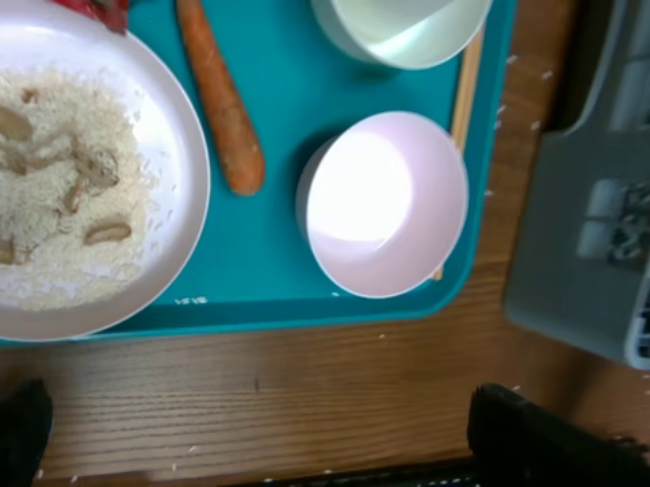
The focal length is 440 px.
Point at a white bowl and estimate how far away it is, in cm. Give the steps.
Pixel: (382, 191)
Opposite edges: (308, 244), (463, 166)
Size in pixels = sqrt((463 - 308)^2 + (244 - 166)^2) = 174 px
Real size: about 11.6 cm
Distance from the camera = focal length * real size / size in pixels = 440 * 11.6 / 174 = 29.3 cm
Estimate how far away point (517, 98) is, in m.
0.353
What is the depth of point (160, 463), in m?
0.323
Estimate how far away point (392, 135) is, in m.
0.300
